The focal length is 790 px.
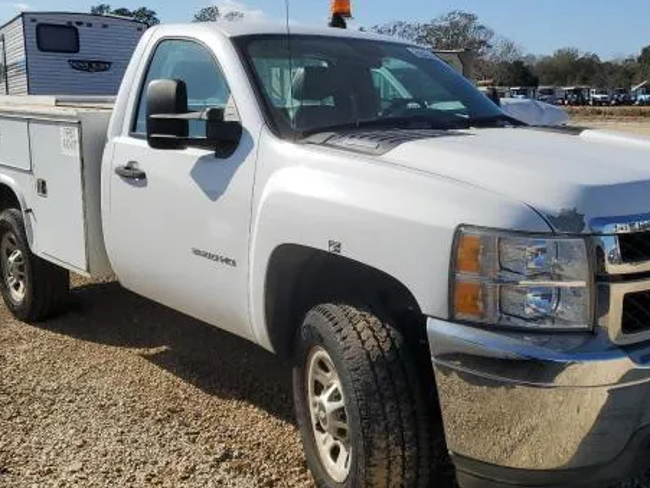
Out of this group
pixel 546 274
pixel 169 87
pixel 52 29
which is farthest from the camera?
pixel 52 29

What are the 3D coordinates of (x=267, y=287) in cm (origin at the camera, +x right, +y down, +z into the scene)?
(-24, 18, 335)

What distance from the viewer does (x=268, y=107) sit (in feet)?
11.6

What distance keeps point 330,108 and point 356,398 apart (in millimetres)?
1470

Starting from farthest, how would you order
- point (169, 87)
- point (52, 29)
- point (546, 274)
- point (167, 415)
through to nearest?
point (52, 29), point (167, 415), point (169, 87), point (546, 274)

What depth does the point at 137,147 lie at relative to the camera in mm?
4214

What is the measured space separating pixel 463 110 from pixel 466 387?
6.42 ft

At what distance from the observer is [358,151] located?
3050mm

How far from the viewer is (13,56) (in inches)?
554

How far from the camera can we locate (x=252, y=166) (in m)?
3.41

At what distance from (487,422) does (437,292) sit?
17.4 inches

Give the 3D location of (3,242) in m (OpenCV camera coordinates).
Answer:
(-2.33, -0.01, 5.86)

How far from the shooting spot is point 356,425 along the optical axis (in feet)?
9.11

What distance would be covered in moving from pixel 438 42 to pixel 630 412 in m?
48.5

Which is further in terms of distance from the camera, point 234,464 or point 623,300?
point 234,464

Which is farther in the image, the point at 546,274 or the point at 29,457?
the point at 29,457

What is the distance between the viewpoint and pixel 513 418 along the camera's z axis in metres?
2.41

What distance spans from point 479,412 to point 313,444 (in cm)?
99

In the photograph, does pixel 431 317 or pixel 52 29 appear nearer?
pixel 431 317

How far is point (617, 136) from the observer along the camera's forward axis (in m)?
3.50

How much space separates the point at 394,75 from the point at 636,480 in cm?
228

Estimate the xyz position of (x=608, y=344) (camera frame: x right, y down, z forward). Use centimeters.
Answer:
(88, 31, 239)

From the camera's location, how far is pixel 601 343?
2377mm
